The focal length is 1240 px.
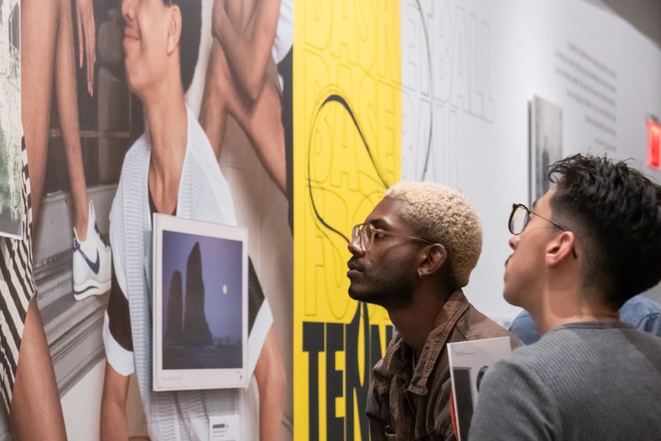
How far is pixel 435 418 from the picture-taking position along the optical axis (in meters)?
2.38

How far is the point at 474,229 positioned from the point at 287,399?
1711mm

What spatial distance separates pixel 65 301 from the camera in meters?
2.94

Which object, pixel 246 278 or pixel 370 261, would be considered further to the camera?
pixel 246 278

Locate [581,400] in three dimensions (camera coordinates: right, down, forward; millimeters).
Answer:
(331, 240, 1690)

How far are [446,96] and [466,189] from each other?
1.55ft

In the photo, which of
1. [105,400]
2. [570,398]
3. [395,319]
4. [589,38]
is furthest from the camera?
[589,38]

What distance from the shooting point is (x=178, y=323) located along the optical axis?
348 cm

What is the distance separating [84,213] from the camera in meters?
3.06

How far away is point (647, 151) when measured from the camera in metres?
10.00

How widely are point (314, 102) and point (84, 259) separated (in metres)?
1.66

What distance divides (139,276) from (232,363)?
2.00 feet

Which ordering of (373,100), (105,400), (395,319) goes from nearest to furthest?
1. (395,319)
2. (105,400)
3. (373,100)

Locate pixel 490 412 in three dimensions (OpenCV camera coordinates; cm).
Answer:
(21, 26, 169)

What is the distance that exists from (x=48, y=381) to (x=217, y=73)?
137 centimetres

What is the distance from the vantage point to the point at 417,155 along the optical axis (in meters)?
5.51

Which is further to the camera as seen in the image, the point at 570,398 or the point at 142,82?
the point at 142,82

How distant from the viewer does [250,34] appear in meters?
4.10

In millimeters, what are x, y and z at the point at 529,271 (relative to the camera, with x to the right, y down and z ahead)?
(295, 77, 1902)

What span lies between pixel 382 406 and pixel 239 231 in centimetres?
146

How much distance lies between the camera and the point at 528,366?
5.59ft

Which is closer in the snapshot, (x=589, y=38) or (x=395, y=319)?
(x=395, y=319)

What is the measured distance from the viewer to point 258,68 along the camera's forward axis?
4140 millimetres
